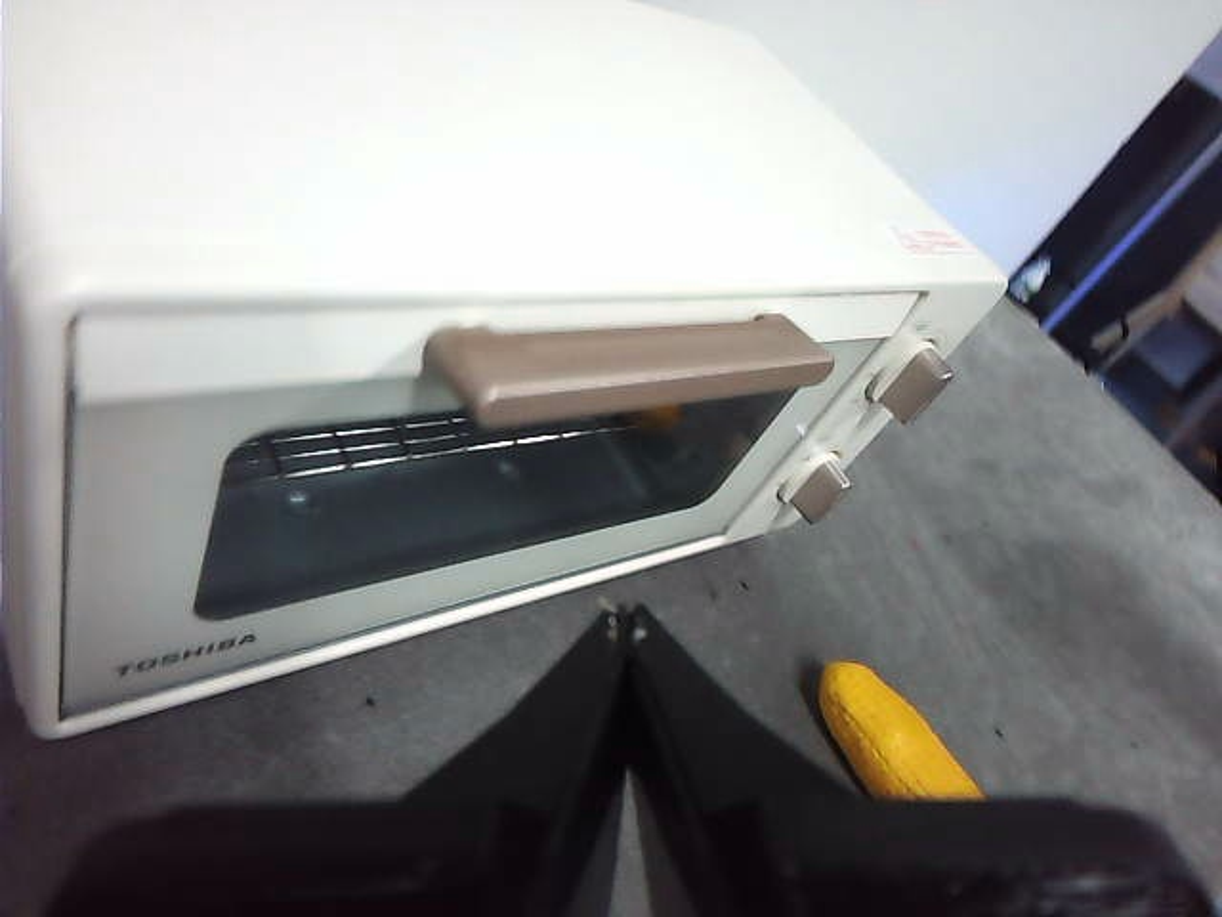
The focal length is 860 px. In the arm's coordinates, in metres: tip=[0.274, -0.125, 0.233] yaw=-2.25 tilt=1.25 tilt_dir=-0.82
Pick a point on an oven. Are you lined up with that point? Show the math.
Oven: at (442, 308)
Where the gripper would land, going straight down: below the picture
Offset right in the picture ≈ -0.041 m
Offset up in the picture ≈ 0.100 m
Picture right, in the arm's axes = (cos(yaw), sin(yaw)) = (cos(-2.25), sin(-2.25)) = (-0.628, -0.778)
Picture up, in the arm's axes = (-sin(yaw), cos(yaw)) = (0.778, -0.628)
Move = offset right * picture right + offset up * picture up = -0.041 * (-0.628, -0.778) + 0.100 * (0.778, -0.628) = (0.104, -0.031) m
Goal = tip + move = (0.274, -0.125) + (0.104, -0.031) = (0.378, -0.156) m
Distance to move = sqrt(0.104^2 + (-0.031)^2) = 0.109 m
Lined up (within 0.02 m)? 0.109 >= 0.02, so no
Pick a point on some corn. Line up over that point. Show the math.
Corn: at (896, 734)
Where the gripper would land, going straight down: below the picture
Offset right in the picture ≈ 0.213 m
Offset up in the picture ≈ 0.142 m
Picture right, in the arm's axes = (cos(yaw), sin(yaw)) = (cos(-2.25), sin(-2.25)) = (-0.628, -0.778)
Picture up, in the arm's axes = (-sin(yaw), cos(yaw)) = (0.778, -0.628)
Move = offset right * picture right + offset up * picture up = 0.213 * (-0.628, -0.778) + 0.142 * (0.778, -0.628) = (-0.023, -0.255) m
Goal = tip + move = (0.274, -0.125) + (-0.023, -0.255) = (0.251, -0.380) m
Distance to move = sqrt((-0.023)^2 + (-0.255)^2) = 0.256 m
Lined up before moving (within 0.02 m)? 0.256 >= 0.02, so no
